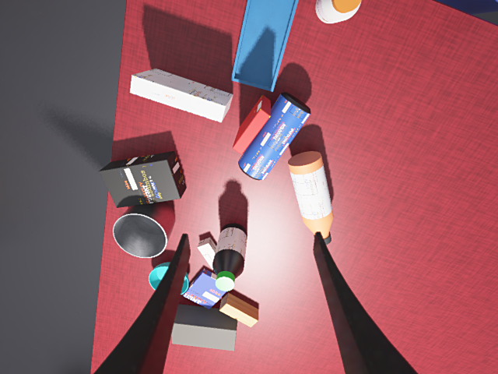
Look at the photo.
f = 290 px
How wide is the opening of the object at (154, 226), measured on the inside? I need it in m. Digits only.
0.093
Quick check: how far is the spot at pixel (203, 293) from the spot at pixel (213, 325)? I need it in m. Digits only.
0.073
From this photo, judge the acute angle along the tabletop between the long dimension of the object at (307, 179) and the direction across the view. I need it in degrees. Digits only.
73
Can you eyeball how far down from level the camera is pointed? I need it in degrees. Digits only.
62
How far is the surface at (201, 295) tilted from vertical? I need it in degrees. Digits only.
90
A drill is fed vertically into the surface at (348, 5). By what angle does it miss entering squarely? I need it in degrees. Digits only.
0
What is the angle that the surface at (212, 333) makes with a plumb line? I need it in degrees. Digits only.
90
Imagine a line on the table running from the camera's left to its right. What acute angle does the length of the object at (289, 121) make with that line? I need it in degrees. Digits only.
59
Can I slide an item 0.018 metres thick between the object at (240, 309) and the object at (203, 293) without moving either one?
no
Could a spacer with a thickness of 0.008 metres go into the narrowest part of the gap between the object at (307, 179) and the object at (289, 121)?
yes
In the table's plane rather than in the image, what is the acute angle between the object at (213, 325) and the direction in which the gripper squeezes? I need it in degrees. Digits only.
6
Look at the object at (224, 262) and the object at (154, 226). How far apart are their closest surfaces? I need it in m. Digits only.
0.086
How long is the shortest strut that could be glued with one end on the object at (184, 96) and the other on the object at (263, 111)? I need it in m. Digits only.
0.030
